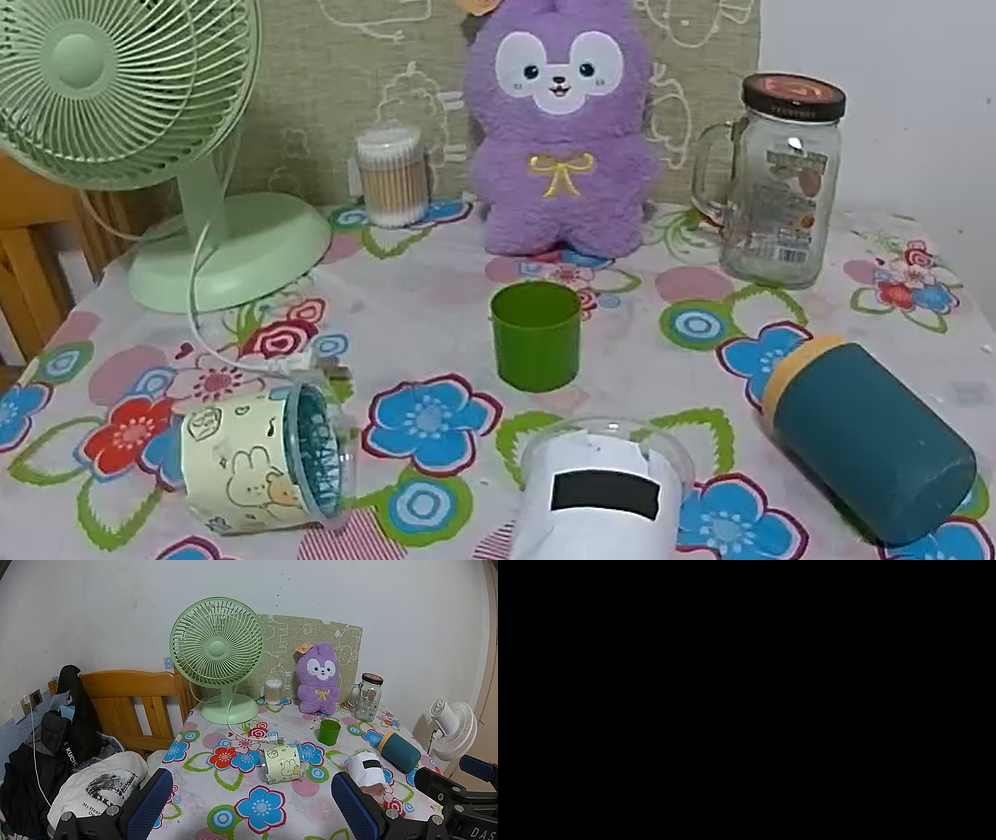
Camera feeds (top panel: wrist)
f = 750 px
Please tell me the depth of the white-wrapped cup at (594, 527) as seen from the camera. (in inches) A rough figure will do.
About 11 in

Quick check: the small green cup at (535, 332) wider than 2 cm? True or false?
True

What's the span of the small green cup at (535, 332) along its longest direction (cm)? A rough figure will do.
About 7 cm

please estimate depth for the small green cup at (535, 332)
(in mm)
About 411 mm

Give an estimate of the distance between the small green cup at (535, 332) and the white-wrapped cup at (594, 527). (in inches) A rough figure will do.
About 6 in

